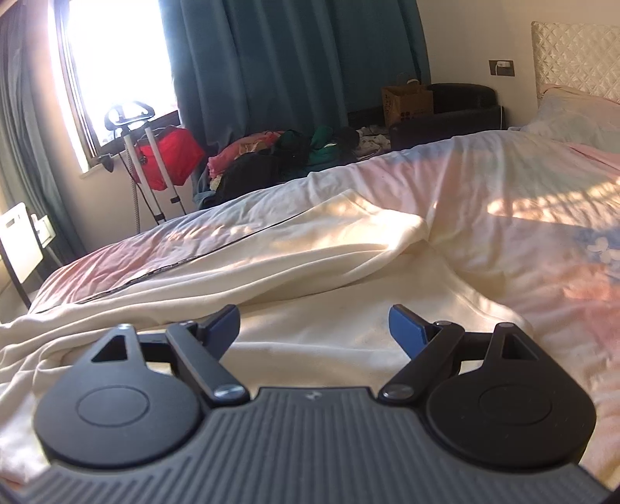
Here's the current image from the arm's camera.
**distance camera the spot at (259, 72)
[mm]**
1361 mm

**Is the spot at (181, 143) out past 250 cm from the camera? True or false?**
false

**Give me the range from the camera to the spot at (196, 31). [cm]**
114.6 cm

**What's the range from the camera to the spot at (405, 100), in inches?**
52.3 in

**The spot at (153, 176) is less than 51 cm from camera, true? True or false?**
false

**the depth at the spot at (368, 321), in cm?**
30.2 cm

